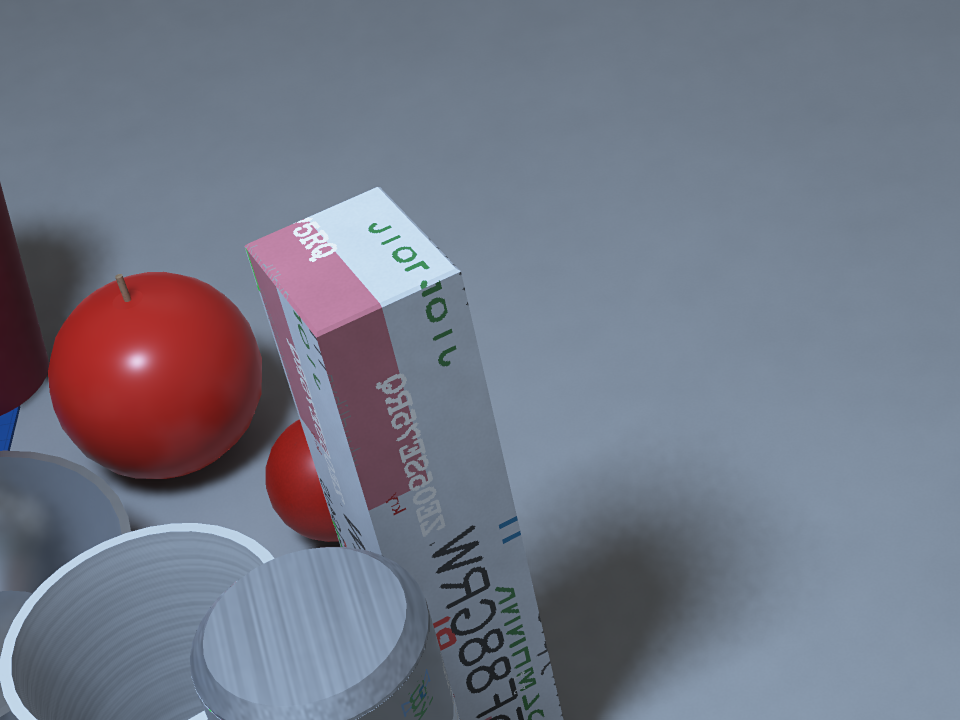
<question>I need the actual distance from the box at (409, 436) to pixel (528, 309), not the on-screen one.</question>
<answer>26.0 centimeters</answer>
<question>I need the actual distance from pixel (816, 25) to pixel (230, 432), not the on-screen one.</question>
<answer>34.2 centimeters</answer>
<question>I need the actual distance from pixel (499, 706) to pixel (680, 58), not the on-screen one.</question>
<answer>39.1 centimeters</answer>
